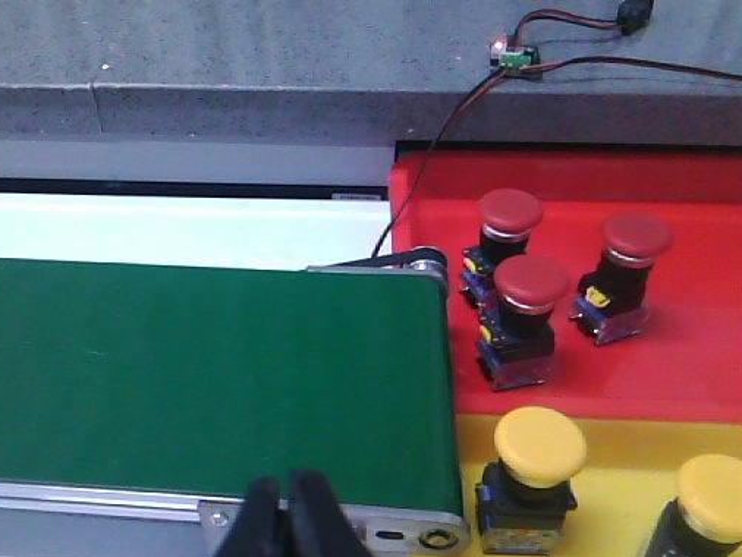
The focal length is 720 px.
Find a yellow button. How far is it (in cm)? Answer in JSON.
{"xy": [540, 443], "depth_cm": 30.6}
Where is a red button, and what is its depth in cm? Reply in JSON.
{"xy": [508, 208], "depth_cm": 42.3}
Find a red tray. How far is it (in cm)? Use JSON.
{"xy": [687, 370], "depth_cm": 43.0}
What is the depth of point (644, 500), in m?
0.371
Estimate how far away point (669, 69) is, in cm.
49.1
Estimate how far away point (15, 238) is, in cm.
54.9
